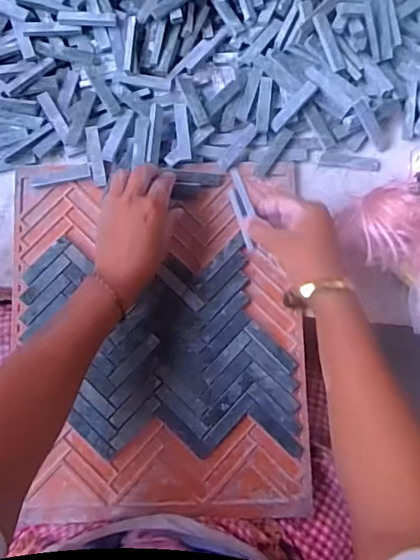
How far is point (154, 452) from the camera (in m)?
0.540
